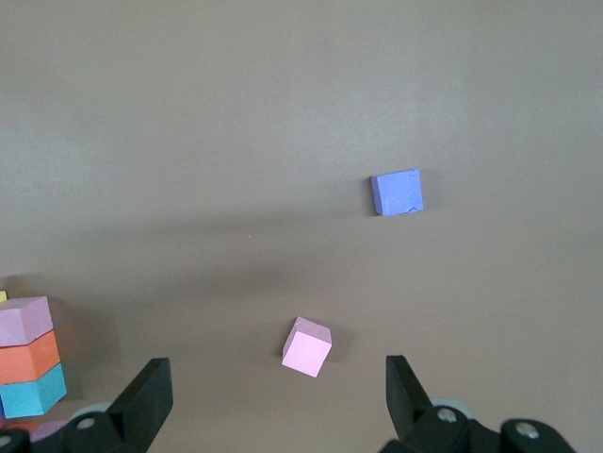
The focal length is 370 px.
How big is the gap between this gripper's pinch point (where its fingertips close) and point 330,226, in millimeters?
437

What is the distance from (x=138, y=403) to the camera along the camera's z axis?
0.391 feet

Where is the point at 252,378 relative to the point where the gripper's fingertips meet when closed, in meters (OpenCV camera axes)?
(-0.079, 0.204, 0.472)

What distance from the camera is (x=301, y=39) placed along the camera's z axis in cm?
54.9

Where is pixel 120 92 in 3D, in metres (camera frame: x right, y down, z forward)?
(-0.286, -0.212, 0.565)

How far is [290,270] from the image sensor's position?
0.605 m

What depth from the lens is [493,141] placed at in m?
0.569

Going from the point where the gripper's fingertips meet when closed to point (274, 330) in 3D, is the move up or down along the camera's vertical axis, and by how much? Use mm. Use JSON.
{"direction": "down", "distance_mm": 115}

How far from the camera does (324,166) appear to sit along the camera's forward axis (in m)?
0.579

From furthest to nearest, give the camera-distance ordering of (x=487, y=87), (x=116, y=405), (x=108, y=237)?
1. (x=108, y=237)
2. (x=487, y=87)
3. (x=116, y=405)

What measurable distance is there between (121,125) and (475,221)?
1.925 ft

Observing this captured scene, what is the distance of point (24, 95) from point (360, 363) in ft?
2.290

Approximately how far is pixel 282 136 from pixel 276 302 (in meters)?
0.272

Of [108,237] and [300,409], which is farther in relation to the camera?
[300,409]

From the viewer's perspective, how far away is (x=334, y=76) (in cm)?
55.7

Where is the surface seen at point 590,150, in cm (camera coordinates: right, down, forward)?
(45.1, -12.2, 56.9)

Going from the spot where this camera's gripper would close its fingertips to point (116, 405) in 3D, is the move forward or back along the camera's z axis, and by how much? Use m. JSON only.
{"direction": "back", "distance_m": 0.051}

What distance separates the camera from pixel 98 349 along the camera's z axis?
63.1 cm

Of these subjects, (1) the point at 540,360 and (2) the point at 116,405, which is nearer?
(2) the point at 116,405

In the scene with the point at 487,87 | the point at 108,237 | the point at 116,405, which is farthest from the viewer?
the point at 108,237

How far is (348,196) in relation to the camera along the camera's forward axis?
0.585 metres

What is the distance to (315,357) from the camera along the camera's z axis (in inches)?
22.19

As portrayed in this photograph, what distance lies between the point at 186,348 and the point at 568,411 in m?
0.681

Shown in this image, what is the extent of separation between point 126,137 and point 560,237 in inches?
28.28

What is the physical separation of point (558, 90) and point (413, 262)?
1.132 ft

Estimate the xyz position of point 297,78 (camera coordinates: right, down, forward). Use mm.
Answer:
(-10, -229, 559)
